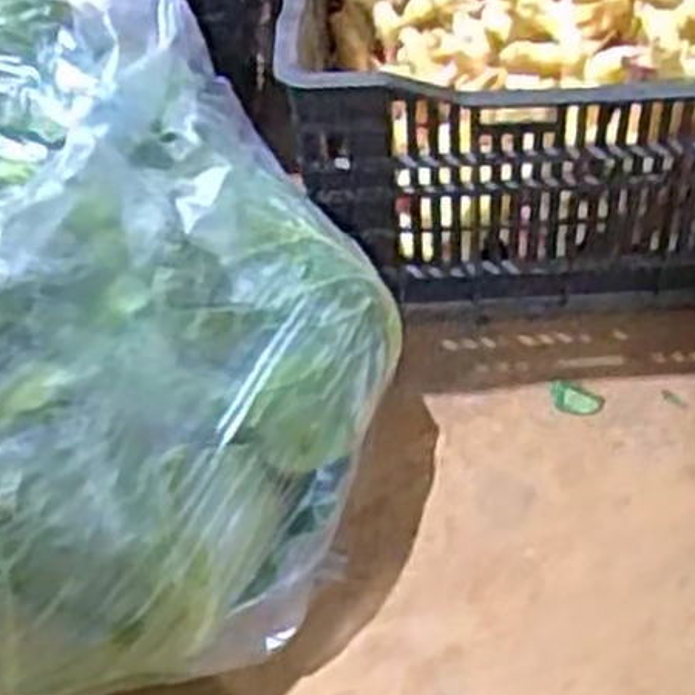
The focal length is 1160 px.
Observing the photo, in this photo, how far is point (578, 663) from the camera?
709 millimetres

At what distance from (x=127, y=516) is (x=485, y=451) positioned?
289 mm

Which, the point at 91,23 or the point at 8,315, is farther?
the point at 91,23

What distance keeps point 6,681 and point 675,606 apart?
39.8cm

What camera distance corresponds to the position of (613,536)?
0.768 metres

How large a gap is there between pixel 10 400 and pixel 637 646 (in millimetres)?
397

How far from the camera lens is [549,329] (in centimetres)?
88.9

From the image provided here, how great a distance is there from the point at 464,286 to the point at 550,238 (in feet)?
0.255

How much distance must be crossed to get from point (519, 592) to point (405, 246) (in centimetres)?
26.4

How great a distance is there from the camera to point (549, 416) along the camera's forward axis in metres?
0.832

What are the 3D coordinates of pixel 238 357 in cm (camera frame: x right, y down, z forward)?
(-6.1, 0.6, 67.3)

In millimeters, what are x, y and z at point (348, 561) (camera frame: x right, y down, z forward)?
(1, 140, 765)

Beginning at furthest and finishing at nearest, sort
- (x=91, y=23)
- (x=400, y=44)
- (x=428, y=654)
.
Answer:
(x=400, y=44), (x=91, y=23), (x=428, y=654)

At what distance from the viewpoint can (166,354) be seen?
2.118 feet

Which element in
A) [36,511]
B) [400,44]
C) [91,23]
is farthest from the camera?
[400,44]

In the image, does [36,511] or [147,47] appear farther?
[147,47]

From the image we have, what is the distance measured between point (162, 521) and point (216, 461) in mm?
45

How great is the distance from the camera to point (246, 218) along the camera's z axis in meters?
0.714

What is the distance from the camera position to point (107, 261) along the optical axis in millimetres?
649

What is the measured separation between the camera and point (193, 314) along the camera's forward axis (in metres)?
0.660

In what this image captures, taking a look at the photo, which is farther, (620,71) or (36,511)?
(620,71)

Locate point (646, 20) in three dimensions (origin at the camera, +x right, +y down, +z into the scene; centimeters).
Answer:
(21.4, -23.4, 81.2)

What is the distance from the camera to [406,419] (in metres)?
0.841
